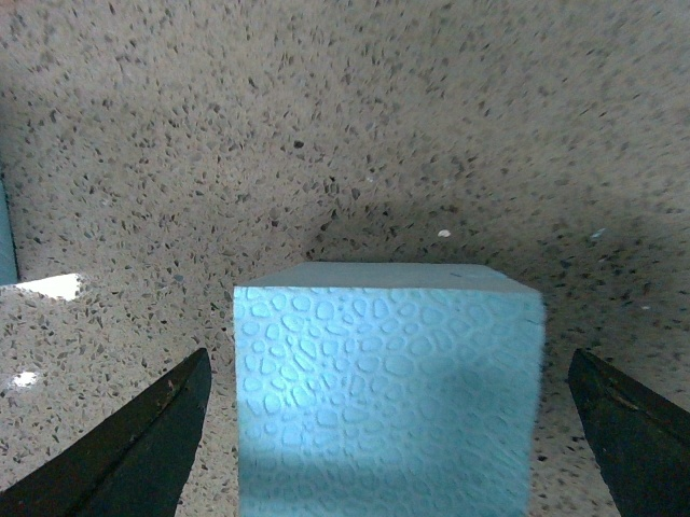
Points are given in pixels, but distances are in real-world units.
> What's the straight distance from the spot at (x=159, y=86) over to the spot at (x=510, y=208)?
About 114 mm.
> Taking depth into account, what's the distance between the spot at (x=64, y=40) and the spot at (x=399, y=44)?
About 107 mm.
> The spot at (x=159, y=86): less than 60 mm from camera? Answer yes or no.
No.
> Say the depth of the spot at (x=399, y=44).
About 124 mm.
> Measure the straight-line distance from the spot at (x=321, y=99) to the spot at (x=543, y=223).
About 75 mm.
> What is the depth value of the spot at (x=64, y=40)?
About 136 mm.
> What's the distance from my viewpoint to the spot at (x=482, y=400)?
About 73 mm.
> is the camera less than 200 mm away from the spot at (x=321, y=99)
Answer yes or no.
Yes.
